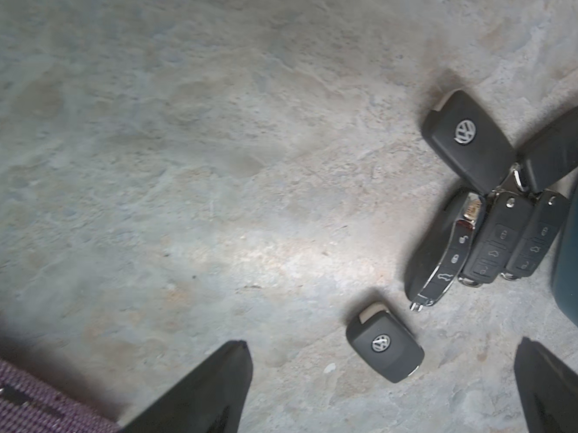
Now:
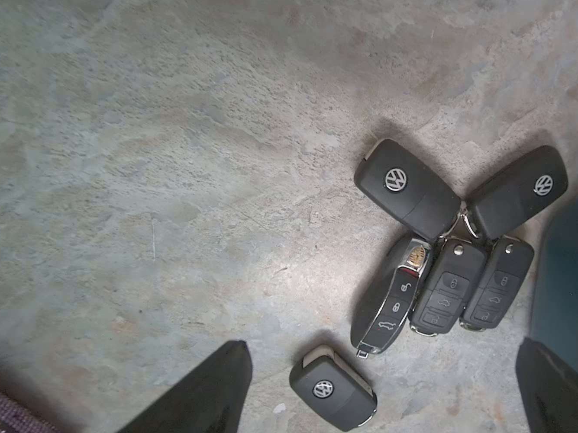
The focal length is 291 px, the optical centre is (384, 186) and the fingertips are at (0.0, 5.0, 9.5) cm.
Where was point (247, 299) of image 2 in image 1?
[305, 260]
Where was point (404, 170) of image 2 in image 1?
[474, 122]
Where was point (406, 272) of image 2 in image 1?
[463, 225]
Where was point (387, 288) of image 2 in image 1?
[447, 241]
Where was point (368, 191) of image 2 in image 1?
[437, 144]
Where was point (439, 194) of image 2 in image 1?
[500, 147]
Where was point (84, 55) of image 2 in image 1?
out of view
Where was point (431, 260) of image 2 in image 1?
[483, 213]
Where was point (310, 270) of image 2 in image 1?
[368, 227]
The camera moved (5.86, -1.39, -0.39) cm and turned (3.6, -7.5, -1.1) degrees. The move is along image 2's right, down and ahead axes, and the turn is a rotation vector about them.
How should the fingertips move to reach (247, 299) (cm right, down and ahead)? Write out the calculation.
In image 1: (305, 260)
Lens distortion: small
With the camera's turn undone = (305, 260) rotated by (-3.6, 7.5, 1.1) degrees = (342, 276)
Parallax in x = 342 − 247 = 95 px
Pixels from centre = 342 − 384 = -42 px
Depth = (focal length × move right − pixels from centre × move ahead) / parallax = (291 × 5.86 − (-42) × (-0.39)) / 95 = (1705.26 − 16.38) / 95 = 1688.88 / 95 = 17.8 cm
Right of the camera ≈ -8.4 cm
Down from the camera ≈ 6.5 cm
Offset = (right, down, depth) − fingertips = (-8.4, 6.5, 17.8) − (0.0, 5.0, 9.5) = (-8.4, 1.5, 8.3) cm
Would the fingertips close on that exact spot? no
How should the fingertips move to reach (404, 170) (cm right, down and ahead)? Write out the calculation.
In image 1: (474, 122)
Lens distortion: small
With the camera's turn undone = (474, 122) rotated by (-3.6, 7.5, 1.1) degrees = (517, 140)
Parallax in x = 517 − 404 = 113 px
Pixels from centre = 517 − 384 = 133 px
Depth = (focal length × move right − pixels from centre × move ahead) / parallax = (291 × 5.86 − 133 × (-0.39)) / 113 = (1705.26 − (-51.87)) / 113 = 1757.13 / 113 = 15.5 cm
Right of the camera = (x − centre x) × depth / focal length = (404 − 384) × 15.5 / 291 = 1.1 cm
Down from the camera = (y − centre y) × depth / focal length = (170 − 186) × 15.5 / 291 = -0.9 cm
Offset = (right, down, depth) − fingertips = (1.1, -0.9, 15.5) − (0.0, 5.0, 9.5) = (1.1, -5.9, 6.0) cm
Would the fingertips close on that exact spot? no
